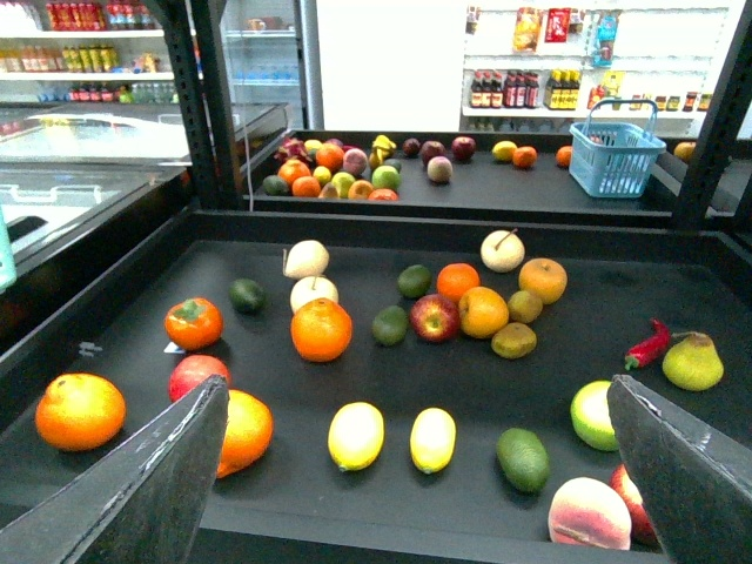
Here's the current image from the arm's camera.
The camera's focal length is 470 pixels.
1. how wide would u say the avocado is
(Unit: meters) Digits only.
0.057
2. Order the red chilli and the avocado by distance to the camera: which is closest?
avocado
